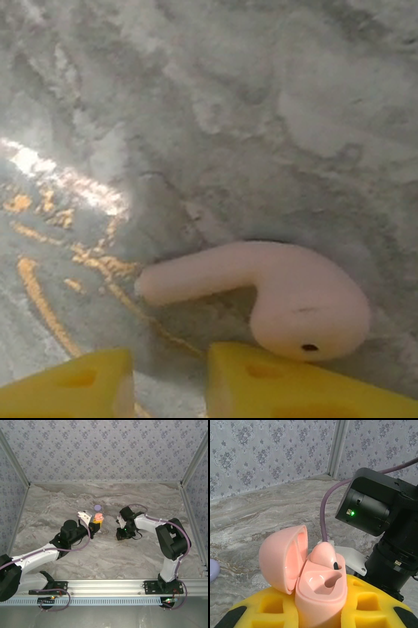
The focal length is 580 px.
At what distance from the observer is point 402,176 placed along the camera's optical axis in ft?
0.25

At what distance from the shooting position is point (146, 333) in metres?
0.10

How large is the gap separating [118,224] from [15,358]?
0.124ft

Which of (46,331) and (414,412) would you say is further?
(46,331)

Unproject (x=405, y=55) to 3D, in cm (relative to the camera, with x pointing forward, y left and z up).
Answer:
(7.0, -2.4, 1.8)

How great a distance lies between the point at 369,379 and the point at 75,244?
0.161 ft

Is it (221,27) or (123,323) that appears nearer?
(221,27)

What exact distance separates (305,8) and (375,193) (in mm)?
26

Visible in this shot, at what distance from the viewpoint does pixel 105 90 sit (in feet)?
0.27

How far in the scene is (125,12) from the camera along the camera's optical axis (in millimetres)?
77

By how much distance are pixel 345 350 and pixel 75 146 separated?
0.160 ft

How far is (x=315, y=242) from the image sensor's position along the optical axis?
8.3 centimetres

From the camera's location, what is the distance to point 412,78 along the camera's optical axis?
0.07 m

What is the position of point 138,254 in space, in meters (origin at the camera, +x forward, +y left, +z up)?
(0.092, 0.011, -0.007)

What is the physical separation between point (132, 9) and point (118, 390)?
0.168 ft

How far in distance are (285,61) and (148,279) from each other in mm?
38

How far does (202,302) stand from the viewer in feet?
0.30

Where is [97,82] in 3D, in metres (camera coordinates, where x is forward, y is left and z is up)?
(0.082, 0.016, 0.018)

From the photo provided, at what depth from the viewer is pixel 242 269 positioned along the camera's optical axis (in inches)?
3.32

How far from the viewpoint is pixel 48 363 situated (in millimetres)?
107
